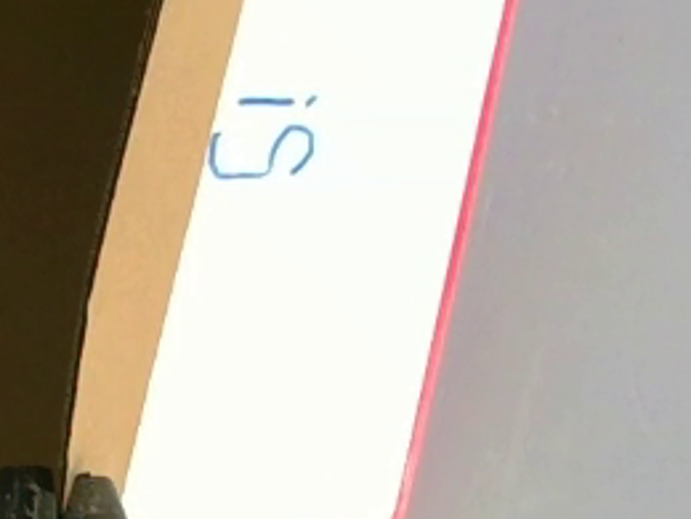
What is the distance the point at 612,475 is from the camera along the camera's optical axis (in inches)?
22.30

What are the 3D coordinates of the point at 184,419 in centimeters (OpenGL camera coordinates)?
(-6.6, -6.5, -46.5)

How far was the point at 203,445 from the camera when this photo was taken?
18.68 inches

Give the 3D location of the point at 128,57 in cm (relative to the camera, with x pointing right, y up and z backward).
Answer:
(-3.9, 3.6, -20.8)

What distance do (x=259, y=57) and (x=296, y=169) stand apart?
48 millimetres

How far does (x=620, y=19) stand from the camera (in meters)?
0.58

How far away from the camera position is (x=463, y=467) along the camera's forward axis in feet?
1.88

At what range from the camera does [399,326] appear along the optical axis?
0.52 m

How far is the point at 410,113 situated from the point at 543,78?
10.5 centimetres

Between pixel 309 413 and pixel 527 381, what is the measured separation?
0.12 metres

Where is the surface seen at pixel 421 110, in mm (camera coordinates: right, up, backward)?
(28, 61, -501)

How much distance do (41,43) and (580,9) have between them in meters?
0.41

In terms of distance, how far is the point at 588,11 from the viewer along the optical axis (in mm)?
578

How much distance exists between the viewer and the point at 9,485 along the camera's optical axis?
4.97 inches

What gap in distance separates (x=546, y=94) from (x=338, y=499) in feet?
0.70

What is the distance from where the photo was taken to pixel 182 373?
46.0cm

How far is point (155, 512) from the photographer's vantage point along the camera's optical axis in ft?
1.53
